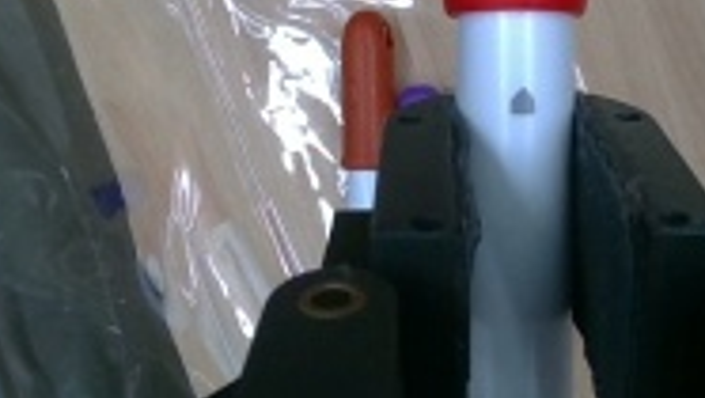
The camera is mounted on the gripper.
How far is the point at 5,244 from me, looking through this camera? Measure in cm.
29.5 centimetres.
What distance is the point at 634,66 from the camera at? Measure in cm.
23.3 centimetres.
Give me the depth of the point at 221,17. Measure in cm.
26.1 centimetres.
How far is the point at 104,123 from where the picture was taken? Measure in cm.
27.2 centimetres.
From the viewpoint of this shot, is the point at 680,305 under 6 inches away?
Yes.
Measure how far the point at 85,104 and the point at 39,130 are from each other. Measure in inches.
0.8 inches.
